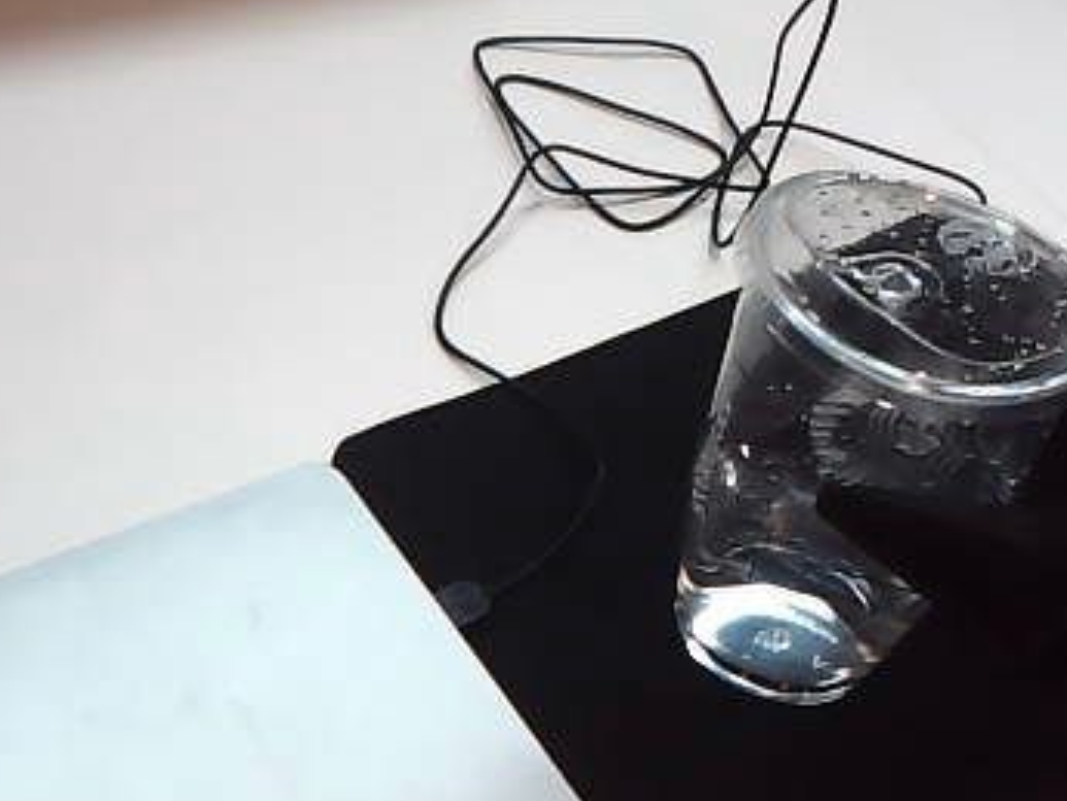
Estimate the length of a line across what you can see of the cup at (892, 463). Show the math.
Real size ≈ 15.6 cm
Endpoints: (847, 691), (945, 197)
Size in the image = sqrt((945 - 847)^2 + (691 - 197)^2) = 504 px
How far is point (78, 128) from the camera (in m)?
0.57
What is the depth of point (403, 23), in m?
0.67
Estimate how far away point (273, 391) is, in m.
0.50
